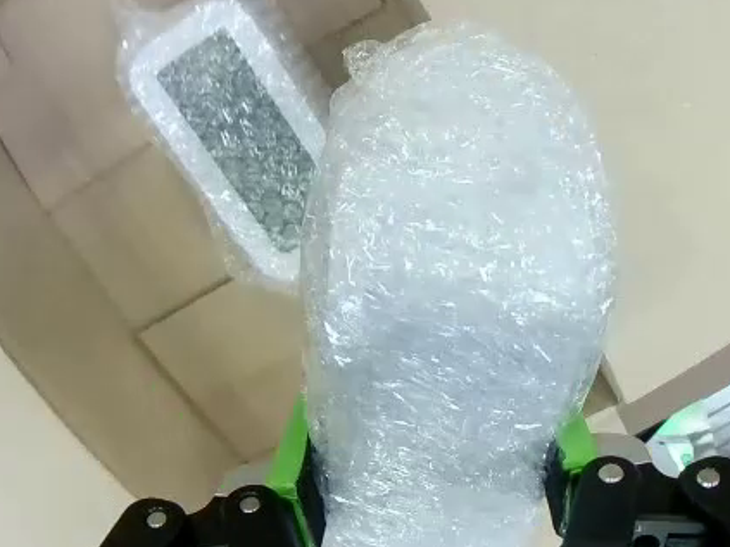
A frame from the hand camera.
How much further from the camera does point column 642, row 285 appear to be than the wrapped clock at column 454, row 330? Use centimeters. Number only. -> 15.4
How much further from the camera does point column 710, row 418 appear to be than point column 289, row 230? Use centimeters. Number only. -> 29.9
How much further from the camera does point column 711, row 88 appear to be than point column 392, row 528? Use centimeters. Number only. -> 9.0
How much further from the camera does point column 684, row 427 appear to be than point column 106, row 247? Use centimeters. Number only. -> 22.5
